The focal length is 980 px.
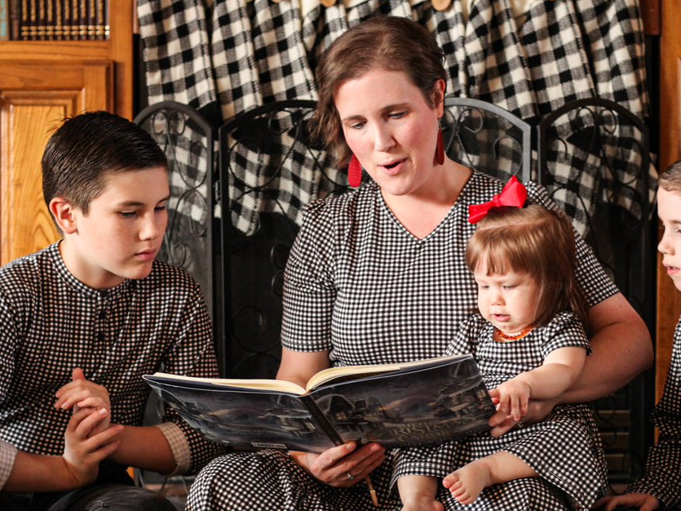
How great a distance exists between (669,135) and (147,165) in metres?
1.21

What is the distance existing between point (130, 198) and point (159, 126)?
0.76m

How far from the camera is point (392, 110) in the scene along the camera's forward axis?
150 cm

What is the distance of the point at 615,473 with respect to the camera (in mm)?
2192

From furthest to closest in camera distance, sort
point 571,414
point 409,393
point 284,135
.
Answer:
point 284,135 → point 571,414 → point 409,393

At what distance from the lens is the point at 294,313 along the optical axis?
163cm

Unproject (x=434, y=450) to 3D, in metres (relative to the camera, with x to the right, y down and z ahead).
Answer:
(0.13, 0.28, 1.38)

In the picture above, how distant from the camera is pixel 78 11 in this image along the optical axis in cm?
232

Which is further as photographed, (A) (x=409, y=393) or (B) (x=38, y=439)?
(B) (x=38, y=439)

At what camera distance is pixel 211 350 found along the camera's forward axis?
5.25ft

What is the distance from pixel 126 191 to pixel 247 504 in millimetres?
484

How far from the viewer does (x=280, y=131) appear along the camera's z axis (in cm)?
217

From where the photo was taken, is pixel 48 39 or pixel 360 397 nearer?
pixel 360 397

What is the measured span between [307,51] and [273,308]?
0.58 metres

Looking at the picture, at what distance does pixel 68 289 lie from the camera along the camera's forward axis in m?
1.50

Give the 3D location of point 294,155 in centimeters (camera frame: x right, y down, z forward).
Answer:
(-10, -22, 216)

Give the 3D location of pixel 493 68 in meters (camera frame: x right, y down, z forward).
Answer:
(0.33, -0.40, 2.14)

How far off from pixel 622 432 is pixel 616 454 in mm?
67

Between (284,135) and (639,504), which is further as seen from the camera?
(284,135)

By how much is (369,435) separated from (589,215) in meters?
1.00

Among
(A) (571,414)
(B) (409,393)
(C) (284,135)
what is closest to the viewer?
(B) (409,393)

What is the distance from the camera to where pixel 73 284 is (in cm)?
150

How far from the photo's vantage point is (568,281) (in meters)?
1.44
